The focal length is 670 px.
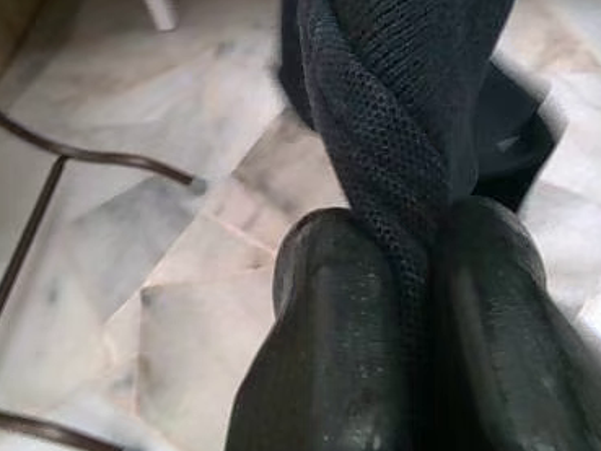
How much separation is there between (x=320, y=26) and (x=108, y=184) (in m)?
1.086

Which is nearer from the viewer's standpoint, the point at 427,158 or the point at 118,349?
the point at 427,158

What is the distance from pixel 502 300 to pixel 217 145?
1.087 meters

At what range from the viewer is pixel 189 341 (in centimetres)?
90.5

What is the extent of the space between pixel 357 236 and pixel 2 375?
0.961 m

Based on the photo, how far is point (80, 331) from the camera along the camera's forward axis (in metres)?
0.946

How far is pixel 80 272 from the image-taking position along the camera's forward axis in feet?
3.321

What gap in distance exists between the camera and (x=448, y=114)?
0.082 meters

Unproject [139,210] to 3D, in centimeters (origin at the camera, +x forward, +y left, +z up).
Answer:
(107.0, 25.5, 2.4)

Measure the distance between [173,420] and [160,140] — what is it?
0.512m

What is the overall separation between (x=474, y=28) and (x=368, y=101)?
2.1cm

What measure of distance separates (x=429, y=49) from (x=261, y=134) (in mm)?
1059

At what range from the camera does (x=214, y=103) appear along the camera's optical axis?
119.7 centimetres

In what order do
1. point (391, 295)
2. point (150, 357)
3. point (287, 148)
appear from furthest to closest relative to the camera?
point (287, 148) → point (150, 357) → point (391, 295)

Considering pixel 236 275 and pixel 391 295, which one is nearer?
pixel 391 295

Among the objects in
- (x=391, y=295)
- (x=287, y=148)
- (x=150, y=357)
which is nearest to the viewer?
(x=391, y=295)

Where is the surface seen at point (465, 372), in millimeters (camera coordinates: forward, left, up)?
(64, -16, -14)

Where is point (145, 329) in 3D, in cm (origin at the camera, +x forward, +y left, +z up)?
(92.9, 21.1, -14.2)

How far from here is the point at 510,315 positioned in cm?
6.4

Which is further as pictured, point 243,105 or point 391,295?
point 243,105

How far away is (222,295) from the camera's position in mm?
939

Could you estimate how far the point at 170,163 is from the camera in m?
1.123

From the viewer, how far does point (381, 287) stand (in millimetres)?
71
